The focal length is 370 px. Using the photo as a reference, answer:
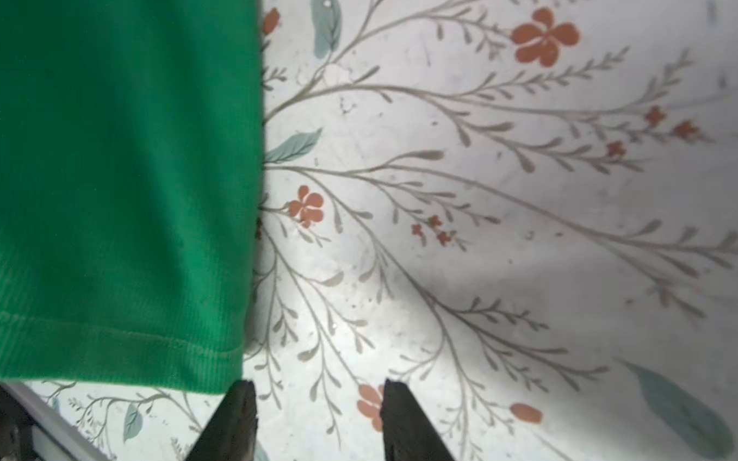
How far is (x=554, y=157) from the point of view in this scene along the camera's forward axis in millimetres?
104

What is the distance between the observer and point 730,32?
0.285 ft

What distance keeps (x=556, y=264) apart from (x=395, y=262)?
0.046m

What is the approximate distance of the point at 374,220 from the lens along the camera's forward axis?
127 mm

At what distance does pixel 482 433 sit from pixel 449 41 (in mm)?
114

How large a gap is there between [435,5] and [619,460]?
0.422ft

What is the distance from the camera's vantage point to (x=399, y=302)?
0.424 feet

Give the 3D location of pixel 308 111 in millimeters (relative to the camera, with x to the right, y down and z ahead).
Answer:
(-22, -41, 128)

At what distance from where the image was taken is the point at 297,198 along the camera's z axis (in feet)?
0.450

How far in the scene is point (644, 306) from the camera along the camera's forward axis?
0.341ft

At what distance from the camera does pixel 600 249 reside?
0.344 ft

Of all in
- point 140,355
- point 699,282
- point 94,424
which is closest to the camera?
point 699,282

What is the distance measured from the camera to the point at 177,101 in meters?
0.127

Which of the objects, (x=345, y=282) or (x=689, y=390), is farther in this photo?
(x=345, y=282)

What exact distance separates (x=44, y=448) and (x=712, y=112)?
0.422 meters

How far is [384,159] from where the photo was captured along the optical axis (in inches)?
4.77

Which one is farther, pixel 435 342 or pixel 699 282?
pixel 435 342

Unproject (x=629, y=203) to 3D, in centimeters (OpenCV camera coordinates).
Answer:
(6.4, -0.7, 10.0)

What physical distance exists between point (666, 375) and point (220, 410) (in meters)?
0.109

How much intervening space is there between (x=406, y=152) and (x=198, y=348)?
102mm

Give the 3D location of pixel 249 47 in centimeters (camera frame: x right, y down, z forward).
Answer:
(-4.6, -6.5, 12.9)

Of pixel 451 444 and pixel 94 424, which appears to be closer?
pixel 451 444

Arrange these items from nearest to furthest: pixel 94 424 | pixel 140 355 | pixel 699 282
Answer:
1. pixel 699 282
2. pixel 140 355
3. pixel 94 424
